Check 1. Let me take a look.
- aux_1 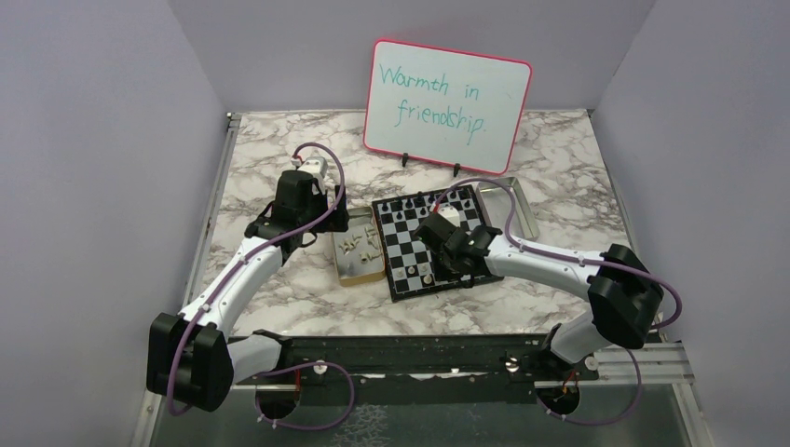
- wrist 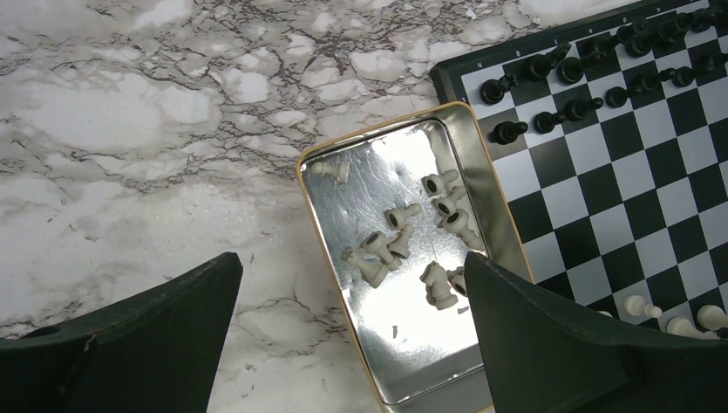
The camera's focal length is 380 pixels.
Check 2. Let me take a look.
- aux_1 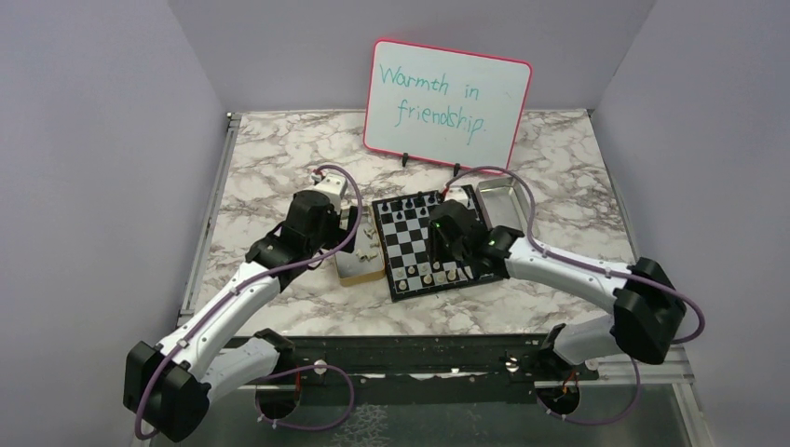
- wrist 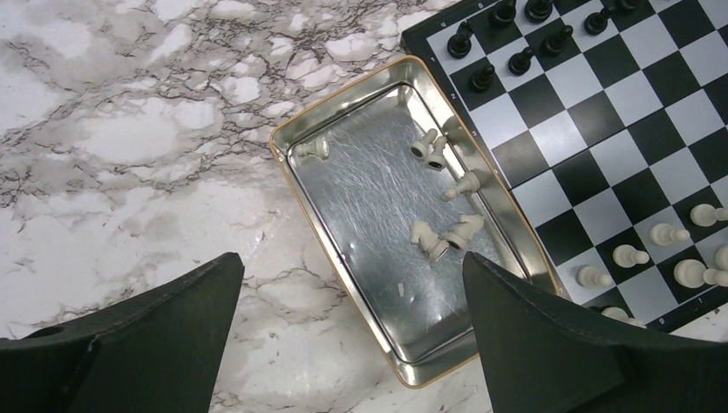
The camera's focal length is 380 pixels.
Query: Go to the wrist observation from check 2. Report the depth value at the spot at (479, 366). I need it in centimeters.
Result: about 27.6 centimetres
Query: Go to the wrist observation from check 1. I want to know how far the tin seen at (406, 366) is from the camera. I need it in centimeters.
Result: about 27.2 centimetres
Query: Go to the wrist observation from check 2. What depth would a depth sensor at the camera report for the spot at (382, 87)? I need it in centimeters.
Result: about 27.5 centimetres
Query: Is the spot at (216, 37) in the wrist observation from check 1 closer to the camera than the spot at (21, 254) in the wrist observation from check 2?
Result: yes
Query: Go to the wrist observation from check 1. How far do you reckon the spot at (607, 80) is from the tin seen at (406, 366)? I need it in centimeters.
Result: about 26.1 centimetres
